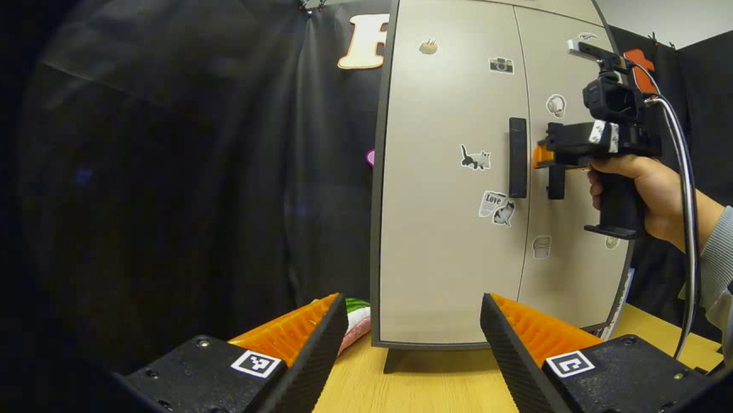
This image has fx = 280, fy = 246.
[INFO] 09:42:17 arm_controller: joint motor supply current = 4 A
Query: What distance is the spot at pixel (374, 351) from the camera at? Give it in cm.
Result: 60.5 centimetres, roughly.
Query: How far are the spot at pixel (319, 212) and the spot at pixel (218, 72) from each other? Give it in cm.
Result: Straight line: 59.1 centimetres.
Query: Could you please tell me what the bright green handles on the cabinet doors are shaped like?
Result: The handles are black, not green; they're upright bars.
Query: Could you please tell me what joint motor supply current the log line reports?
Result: 4 A
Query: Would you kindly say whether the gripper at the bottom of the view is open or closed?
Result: The gripper is open, with its two jaws apart.
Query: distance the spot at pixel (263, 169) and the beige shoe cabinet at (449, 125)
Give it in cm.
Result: About 60.6 centimetres apart.
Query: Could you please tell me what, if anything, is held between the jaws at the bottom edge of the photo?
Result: Nothing at all.
